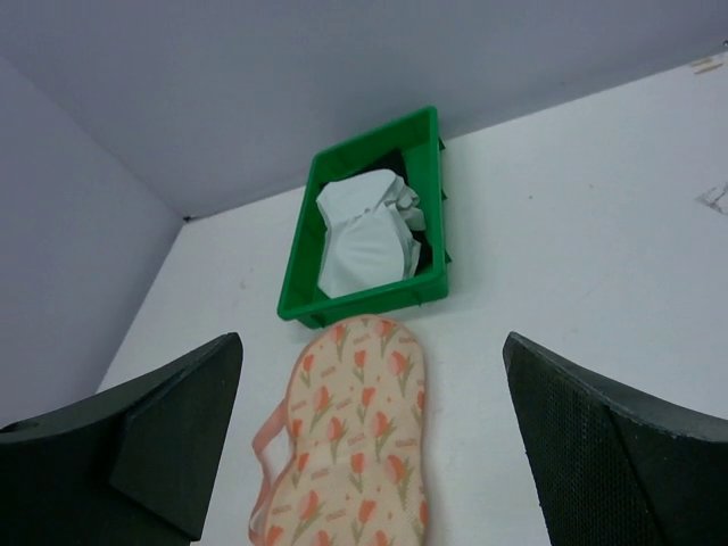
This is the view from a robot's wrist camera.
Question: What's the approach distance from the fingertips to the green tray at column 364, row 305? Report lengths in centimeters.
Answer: 27.1

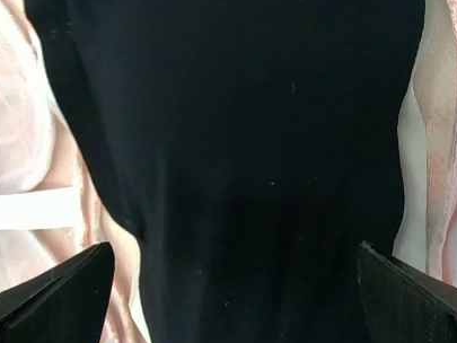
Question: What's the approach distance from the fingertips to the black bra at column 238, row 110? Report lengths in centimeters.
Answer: 4.5

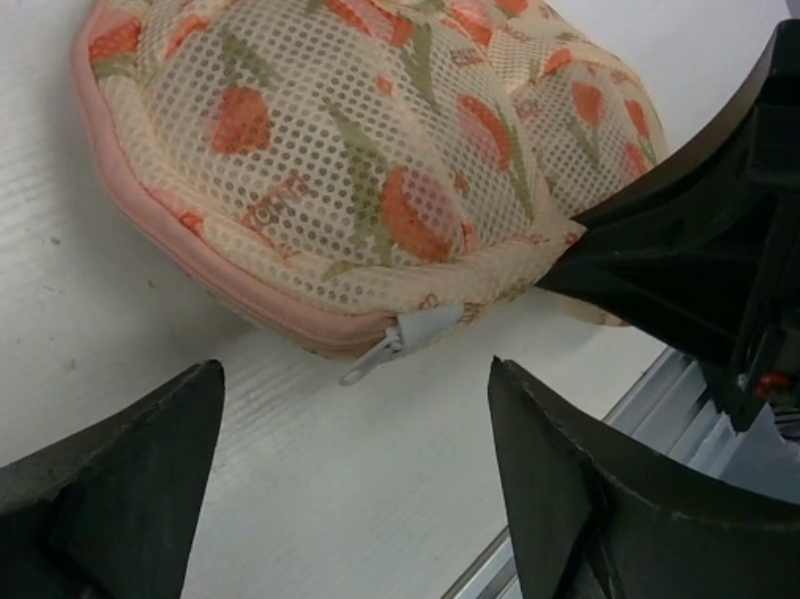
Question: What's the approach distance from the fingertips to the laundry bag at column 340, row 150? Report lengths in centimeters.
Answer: 5.2

